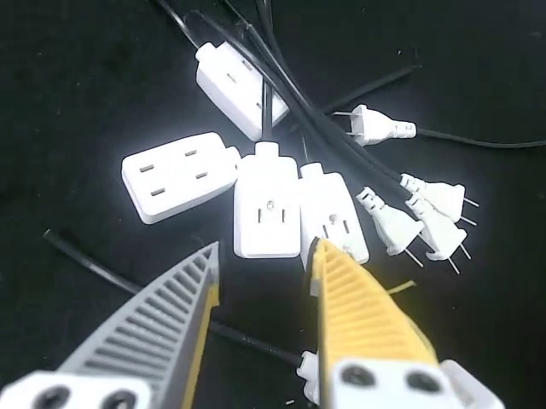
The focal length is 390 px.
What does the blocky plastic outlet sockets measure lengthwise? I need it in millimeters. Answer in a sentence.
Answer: The estimate for the length of one of the blocky plastic outlet sockets is 55mm.
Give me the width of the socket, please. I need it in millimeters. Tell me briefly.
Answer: The real-world width of the socket is close to 30mm.
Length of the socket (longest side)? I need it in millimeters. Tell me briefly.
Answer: Tip to tip, the socket measures about 56mm.
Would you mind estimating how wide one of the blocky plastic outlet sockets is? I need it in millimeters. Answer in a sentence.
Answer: The real width of one of the blocky plastic outlet sockets is roughly 31mm.
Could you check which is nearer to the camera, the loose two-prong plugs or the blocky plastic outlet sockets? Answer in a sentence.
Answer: Of the loose two-prong plugs and the blocky plastic outlet sockets, the shallower in depth is the blocky plastic outlet sockets.
